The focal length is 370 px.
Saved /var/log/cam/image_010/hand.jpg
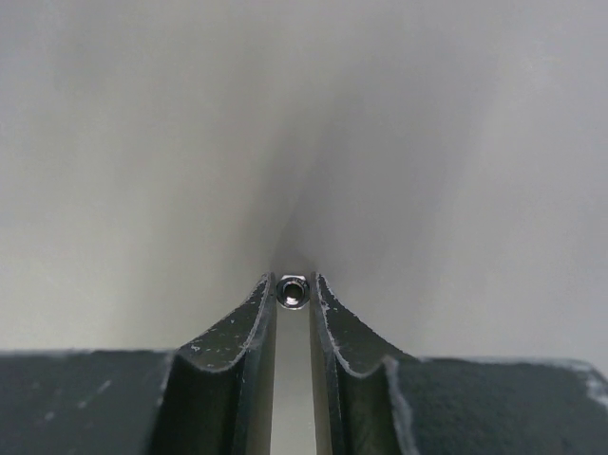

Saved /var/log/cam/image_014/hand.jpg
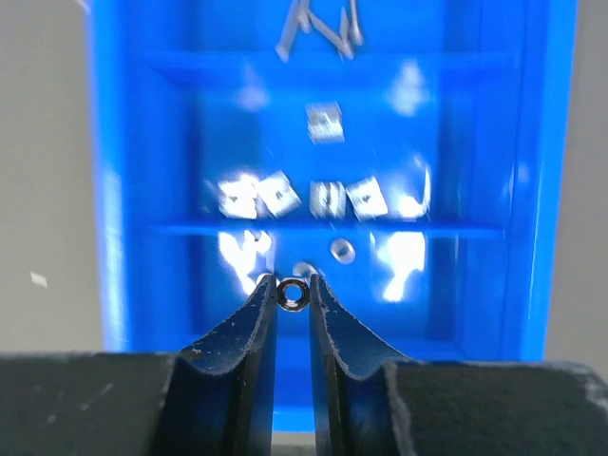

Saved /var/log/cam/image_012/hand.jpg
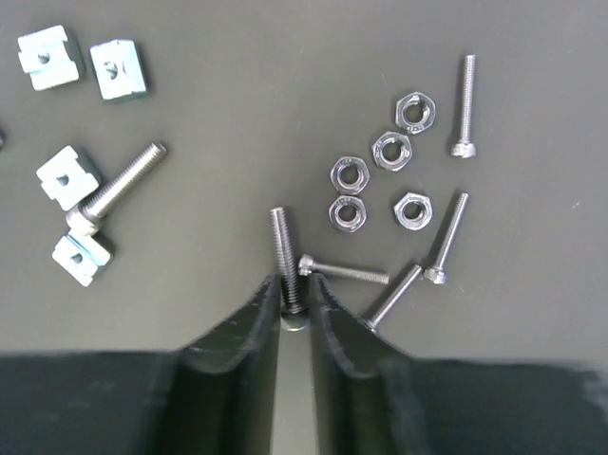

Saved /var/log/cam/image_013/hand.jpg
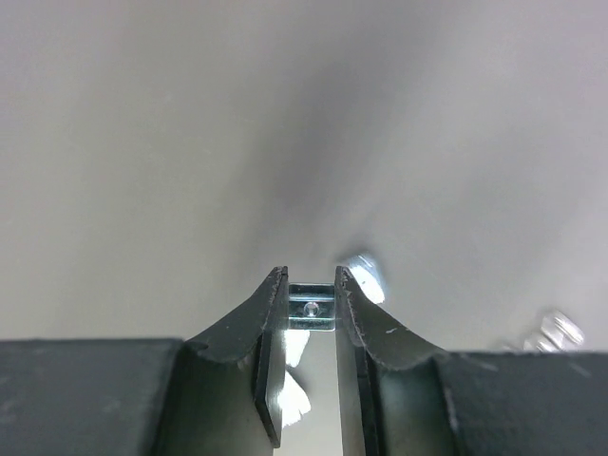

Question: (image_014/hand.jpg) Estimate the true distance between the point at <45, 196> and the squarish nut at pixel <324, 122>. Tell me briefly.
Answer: About 195 mm apart.

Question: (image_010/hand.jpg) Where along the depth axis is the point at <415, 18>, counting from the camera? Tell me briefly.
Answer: Its depth is about 142 mm.

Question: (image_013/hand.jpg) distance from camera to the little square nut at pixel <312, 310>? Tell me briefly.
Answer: About 128 mm from the camera.

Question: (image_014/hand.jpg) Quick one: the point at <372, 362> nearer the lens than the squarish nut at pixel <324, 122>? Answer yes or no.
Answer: Yes.

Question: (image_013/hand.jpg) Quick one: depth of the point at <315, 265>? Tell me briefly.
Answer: Close to 176 mm.

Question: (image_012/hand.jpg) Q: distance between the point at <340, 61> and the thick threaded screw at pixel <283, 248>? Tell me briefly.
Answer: 73 mm or so.

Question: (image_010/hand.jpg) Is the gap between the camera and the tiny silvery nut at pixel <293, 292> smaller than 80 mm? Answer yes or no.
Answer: No.

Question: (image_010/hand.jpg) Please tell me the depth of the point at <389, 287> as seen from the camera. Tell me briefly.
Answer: The camera is 151 mm from the point at <389, 287>.

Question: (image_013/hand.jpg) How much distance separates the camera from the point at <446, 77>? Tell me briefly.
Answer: 165 mm or so.

